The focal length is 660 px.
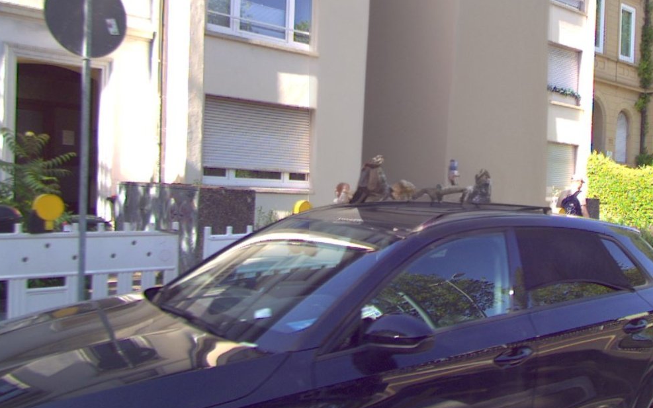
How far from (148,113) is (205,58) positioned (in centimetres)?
150

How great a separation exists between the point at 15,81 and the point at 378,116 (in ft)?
25.3

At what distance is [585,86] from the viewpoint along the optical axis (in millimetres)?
19386

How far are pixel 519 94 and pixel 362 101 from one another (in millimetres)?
5031

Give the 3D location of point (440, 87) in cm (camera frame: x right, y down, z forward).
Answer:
(280, -275, 1590)

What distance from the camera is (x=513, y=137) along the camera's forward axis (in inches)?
706

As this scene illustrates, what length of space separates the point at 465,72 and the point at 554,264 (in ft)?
49.2

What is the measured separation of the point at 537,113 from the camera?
59.7 ft

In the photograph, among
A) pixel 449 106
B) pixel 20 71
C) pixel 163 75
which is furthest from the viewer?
pixel 449 106

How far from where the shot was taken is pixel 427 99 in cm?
1677

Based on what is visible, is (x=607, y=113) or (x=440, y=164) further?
(x=607, y=113)

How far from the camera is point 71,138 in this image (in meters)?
15.0

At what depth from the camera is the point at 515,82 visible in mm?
17937

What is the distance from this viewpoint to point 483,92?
58.2ft

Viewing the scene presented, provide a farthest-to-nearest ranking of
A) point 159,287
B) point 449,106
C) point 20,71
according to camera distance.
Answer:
point 449,106 → point 20,71 → point 159,287

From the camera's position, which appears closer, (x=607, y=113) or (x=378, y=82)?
(x=378, y=82)

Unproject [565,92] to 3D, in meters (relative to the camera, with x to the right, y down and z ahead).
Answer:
(7.19, -3.23, 19.09)

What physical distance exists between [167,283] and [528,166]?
1628 centimetres

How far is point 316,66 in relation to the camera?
46.0 feet

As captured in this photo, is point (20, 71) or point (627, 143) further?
point (627, 143)

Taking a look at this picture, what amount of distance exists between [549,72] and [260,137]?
31.8 ft

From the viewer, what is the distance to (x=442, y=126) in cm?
1700

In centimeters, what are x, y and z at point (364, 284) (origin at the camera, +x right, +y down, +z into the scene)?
(25, 48, 408)
